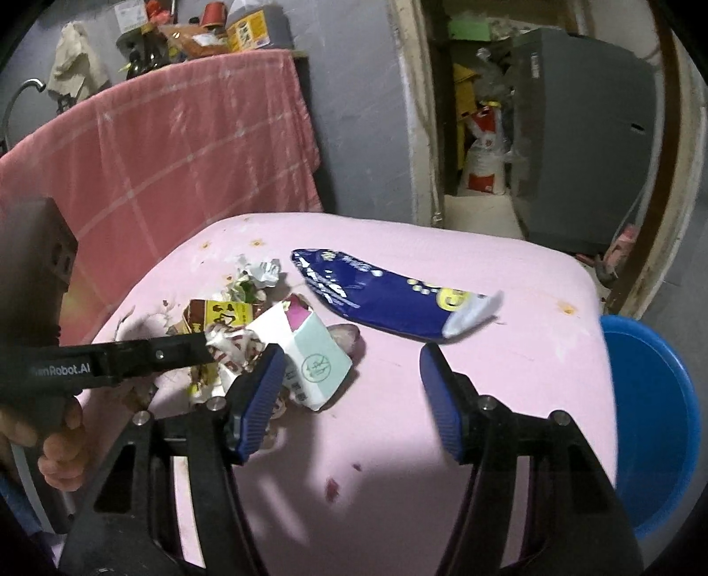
Which one is closer up, pixel column 518, row 198 or the blue packet @ column 381, row 297?
the blue packet @ column 381, row 297
What's the distance from my viewpoint to pixel column 140, row 285, in cm?
25.9 cm
In this picture, how far from the camera is pixel column 426, row 123, in cm?
49.9 cm
Say how much deeper pixel column 246, row 62 sits than pixel column 353, row 286. Answer in cm.
13.2 cm
Which has the larger distance to the camera, pixel column 321, row 340 or pixel column 550, row 215?
pixel column 550, row 215
